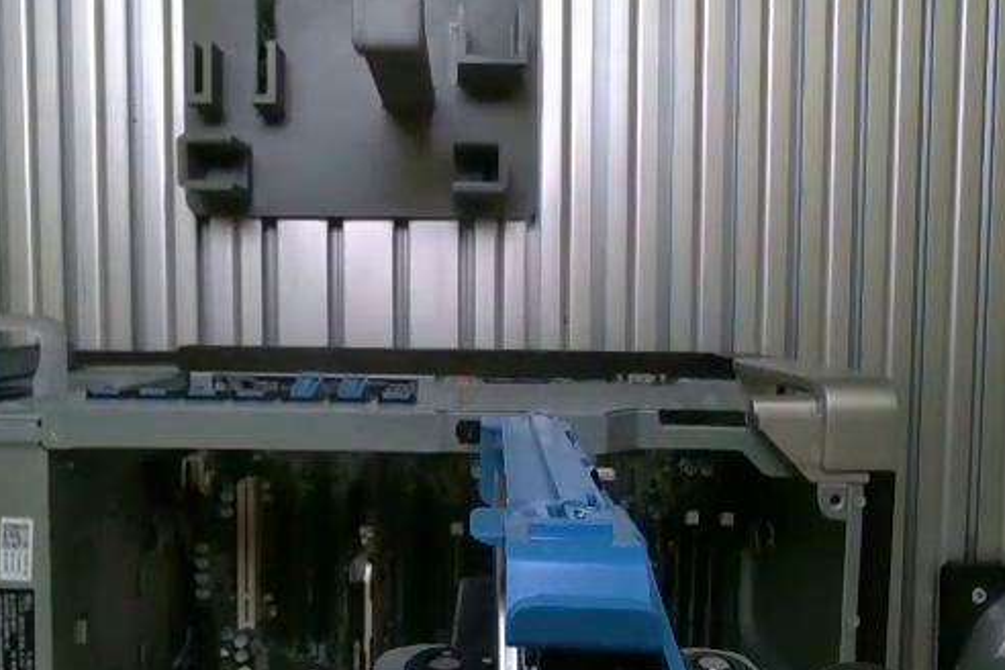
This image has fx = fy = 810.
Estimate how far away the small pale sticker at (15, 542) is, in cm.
32.7
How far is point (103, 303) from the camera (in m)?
0.477
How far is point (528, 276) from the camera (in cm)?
48.8
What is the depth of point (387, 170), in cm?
47.7
